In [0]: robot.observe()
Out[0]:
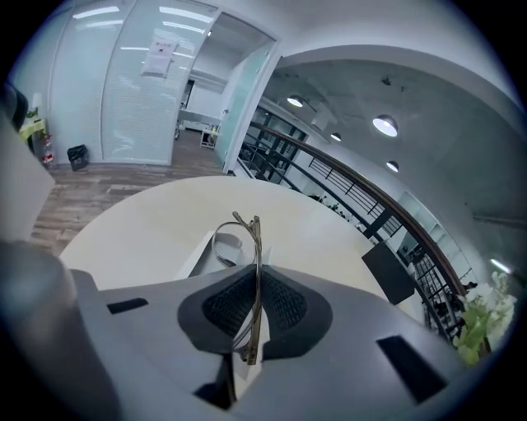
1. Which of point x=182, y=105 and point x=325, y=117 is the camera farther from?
Point x=325, y=117, it's more distant.
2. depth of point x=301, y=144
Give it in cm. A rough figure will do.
The camera is 109cm from point x=301, y=144.
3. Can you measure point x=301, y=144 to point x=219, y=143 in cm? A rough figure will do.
approx 188cm
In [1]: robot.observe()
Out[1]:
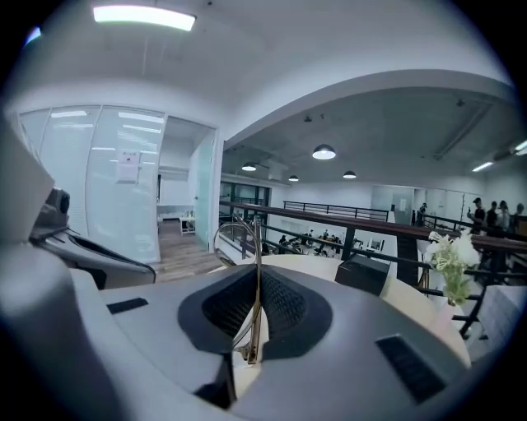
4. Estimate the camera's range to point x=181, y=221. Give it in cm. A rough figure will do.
About 298cm.
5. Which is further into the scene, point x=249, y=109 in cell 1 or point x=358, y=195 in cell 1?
point x=358, y=195 in cell 1
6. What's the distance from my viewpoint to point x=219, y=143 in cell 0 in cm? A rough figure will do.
The camera is 234cm from point x=219, y=143 in cell 0.
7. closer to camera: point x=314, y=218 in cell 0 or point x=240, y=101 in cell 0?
Point x=314, y=218 in cell 0 is the nearer one.
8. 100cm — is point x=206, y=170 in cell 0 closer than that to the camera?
Nope
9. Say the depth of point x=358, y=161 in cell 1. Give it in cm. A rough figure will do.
It's 446cm away.
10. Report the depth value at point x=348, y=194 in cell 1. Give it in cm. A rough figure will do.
Point x=348, y=194 in cell 1 sits about 532cm away.
